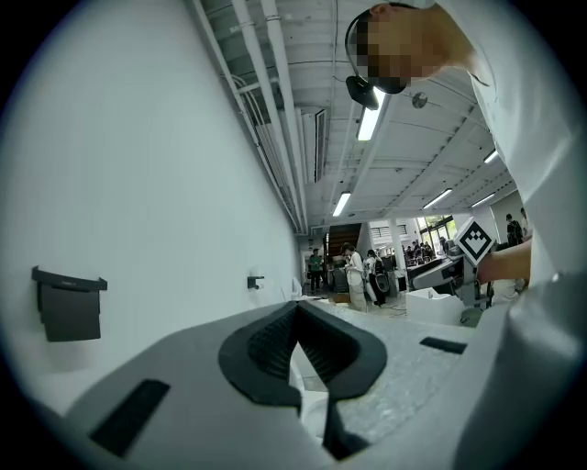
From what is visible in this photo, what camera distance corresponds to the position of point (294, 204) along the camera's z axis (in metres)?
2.986

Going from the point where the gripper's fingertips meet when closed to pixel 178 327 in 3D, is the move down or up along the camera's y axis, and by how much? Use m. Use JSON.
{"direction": "down", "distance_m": 0.319}

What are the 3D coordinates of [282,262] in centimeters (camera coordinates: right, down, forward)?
(-23.4, 52.0, 255.7)

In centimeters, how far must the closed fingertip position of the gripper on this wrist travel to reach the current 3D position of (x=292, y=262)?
368.1

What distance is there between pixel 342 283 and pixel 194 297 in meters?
4.539

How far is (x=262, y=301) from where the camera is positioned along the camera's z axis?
137.6 centimetres

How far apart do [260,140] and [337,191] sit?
230.1cm

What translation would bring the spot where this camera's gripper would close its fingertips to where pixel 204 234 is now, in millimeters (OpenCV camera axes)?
(-491, -53, 562)

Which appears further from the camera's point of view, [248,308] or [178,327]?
[248,308]

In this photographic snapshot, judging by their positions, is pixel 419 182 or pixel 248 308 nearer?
pixel 248 308

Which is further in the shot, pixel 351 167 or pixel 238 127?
pixel 351 167

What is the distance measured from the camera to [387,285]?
314.4 cm

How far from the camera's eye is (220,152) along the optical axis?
0.839 meters

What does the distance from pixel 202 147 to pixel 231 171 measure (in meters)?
0.360

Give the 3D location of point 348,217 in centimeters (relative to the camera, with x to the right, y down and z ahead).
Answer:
(180.5, -58.4, 448.4)

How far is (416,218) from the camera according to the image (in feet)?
13.684

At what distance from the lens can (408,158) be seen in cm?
206.8

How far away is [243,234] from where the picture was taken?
3.752 ft

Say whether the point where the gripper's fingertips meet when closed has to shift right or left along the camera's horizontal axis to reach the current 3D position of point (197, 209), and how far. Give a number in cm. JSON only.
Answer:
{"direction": "left", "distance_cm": 50.9}

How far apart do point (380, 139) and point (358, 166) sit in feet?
2.769

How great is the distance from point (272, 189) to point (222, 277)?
6.449 ft

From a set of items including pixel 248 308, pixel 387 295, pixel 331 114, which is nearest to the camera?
pixel 248 308

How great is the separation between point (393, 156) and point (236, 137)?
266.5 cm

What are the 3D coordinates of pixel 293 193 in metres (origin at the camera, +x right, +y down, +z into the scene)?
(-0.028, -0.773, 2.536)

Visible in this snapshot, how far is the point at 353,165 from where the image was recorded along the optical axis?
2370 millimetres

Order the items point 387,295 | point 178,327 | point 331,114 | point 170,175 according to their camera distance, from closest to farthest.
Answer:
point 178,327 → point 170,175 → point 331,114 → point 387,295

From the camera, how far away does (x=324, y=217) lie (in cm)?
449.1
